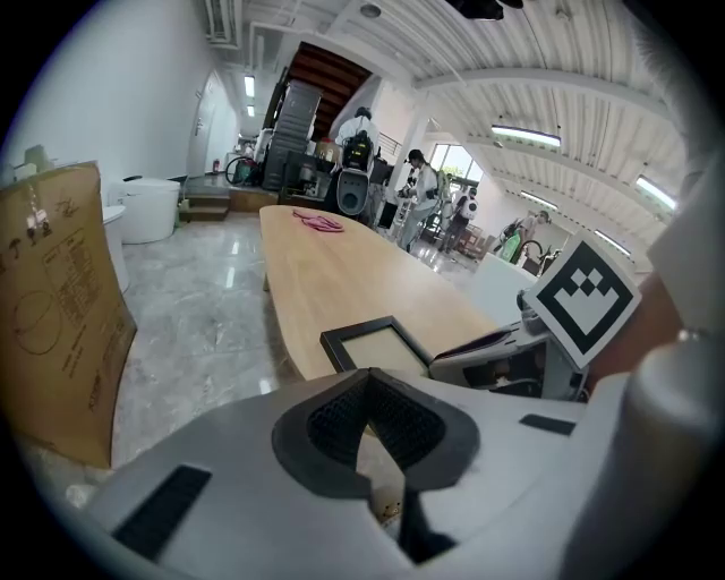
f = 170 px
(1) Of pixel (x=373, y=178) and pixel (x=312, y=185), which sits deeper in the scene? Answer in a sentence.
Solution: Pixel (x=373, y=178) lies farther out.
(2) quick q: pixel (x=273, y=228) under 0.25 meters from the cam? Yes or no?
Solution: no
(3) What's the range from the camera to pixel (x=314, y=224), in meters? Answer in a sentence.
Solution: I'd estimate 0.54 meters.
(4) Distance from pixel (x=214, y=261) to pixel (x=373, y=178), in meters? Tell me briefly.
Solution: About 2.78 meters apart.
(5) I'd like to know which is nearer the camera: pixel (x=233, y=152) or pixel (x=461, y=279). Tell me briefly.
Solution: Pixel (x=461, y=279), by the look of it.
(6) What is the distance between the camera and pixel (x=214, y=261), in meters? Tell me briefly.
Solution: 0.91 meters from the camera.
(7) For the log: distance between pixel (x=461, y=279) and pixel (x=314, y=224), in meters? Tell me briefly.
Solution: About 2.41 meters apart.
(8) Measure the straight-line distance from pixel (x=233, y=152) to pixel (x=273, y=228). In meters, please. Answer in a sentence.
Solution: The distance is about 6.87 meters.
